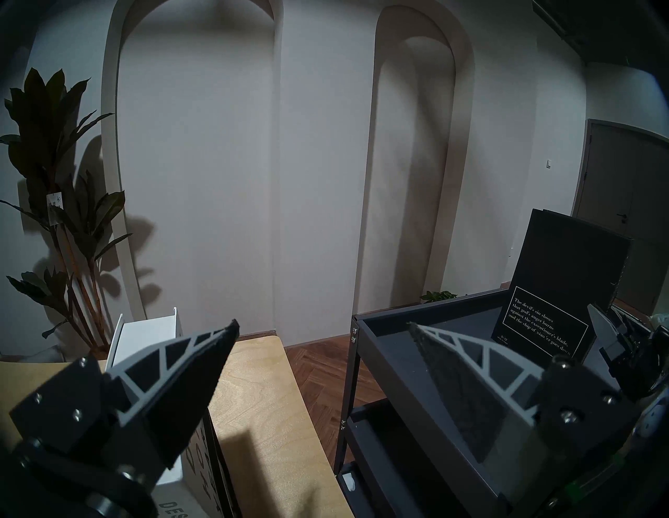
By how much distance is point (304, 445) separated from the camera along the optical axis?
34.3 centimetres

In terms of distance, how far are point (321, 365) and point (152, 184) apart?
4.465 ft

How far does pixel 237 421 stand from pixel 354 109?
1.40 meters

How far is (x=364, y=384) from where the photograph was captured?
1.36 meters

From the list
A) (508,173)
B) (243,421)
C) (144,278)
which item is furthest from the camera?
(508,173)

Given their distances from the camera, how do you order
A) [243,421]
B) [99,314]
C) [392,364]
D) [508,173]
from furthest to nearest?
[508,173], [99,314], [243,421], [392,364]

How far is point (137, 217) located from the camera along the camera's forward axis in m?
1.24

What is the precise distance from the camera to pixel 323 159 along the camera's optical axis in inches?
51.55

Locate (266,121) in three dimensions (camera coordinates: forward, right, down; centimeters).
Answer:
(131.1, -32.6, -73.1)

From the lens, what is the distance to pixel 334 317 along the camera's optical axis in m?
1.69

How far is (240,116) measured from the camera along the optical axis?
125.9 centimetres

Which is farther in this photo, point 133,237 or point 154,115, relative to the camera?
point 133,237

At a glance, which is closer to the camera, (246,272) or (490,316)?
(490,316)

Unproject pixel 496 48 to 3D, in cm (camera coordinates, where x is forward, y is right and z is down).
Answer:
(144.6, 121.1, -148.9)

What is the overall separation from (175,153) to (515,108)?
7.762 feet

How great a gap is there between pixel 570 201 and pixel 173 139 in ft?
14.17

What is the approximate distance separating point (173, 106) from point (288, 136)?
599mm

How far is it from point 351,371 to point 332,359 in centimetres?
113.5

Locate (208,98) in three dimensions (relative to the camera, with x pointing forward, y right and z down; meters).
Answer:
(1.172, -0.594, -0.801)

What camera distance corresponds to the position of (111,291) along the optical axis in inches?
44.38

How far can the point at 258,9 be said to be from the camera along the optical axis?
108.3cm

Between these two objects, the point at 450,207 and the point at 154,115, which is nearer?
the point at 154,115

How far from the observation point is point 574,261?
1.069 ft
